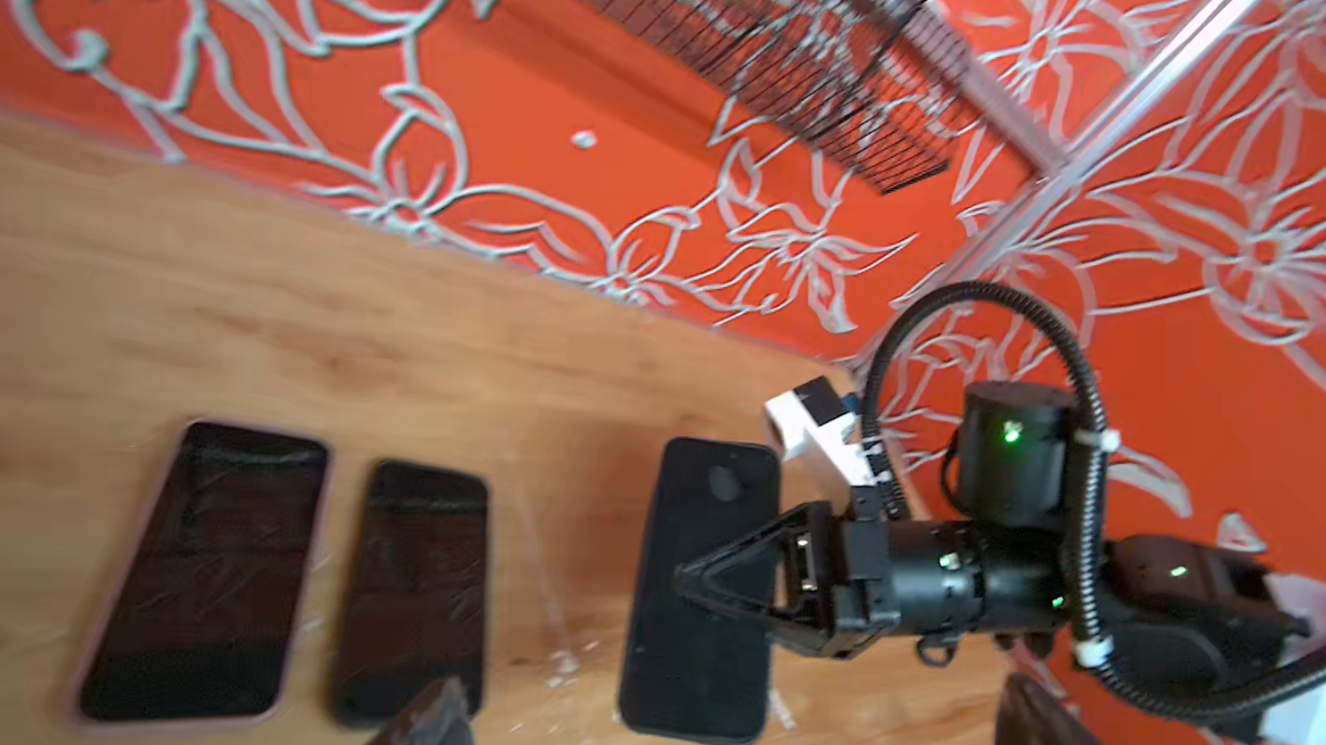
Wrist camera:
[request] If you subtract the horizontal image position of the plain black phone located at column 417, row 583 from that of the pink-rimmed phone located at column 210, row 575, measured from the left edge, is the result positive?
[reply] no
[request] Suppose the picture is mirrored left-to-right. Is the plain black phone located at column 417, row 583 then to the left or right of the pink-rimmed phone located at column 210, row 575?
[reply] left
